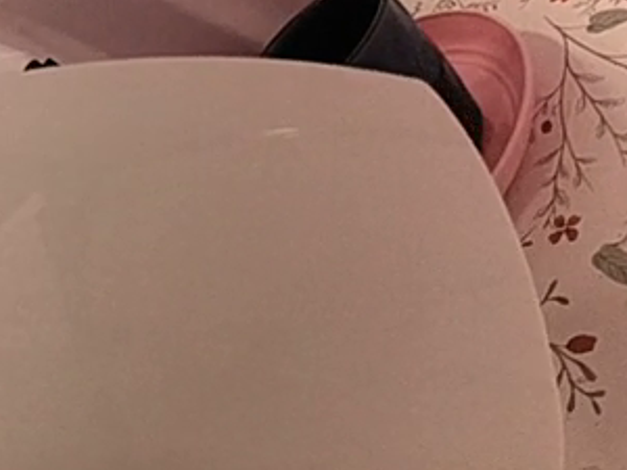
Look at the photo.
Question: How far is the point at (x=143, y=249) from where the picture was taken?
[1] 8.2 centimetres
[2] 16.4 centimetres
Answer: 1

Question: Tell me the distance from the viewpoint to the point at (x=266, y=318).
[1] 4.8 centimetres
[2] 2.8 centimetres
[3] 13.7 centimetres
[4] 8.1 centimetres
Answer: 4

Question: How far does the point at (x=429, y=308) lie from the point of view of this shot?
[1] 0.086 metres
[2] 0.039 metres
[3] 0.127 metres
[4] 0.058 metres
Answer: 1

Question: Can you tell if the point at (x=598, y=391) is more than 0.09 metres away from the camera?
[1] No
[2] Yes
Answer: 2

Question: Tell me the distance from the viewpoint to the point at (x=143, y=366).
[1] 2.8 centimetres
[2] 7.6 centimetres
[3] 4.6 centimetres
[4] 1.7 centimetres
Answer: 2

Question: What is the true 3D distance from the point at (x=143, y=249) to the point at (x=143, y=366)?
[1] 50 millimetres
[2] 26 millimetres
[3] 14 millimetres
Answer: 3

